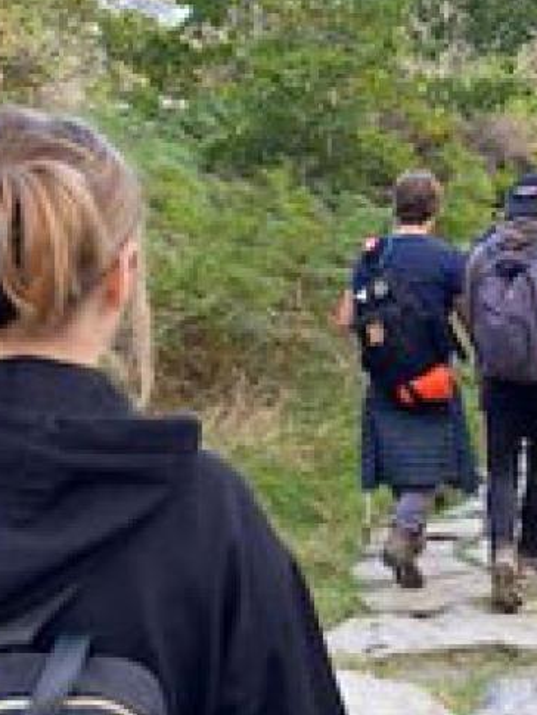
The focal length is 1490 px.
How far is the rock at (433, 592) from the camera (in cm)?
428.9
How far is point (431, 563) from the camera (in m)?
4.594
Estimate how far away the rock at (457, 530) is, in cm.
506.6
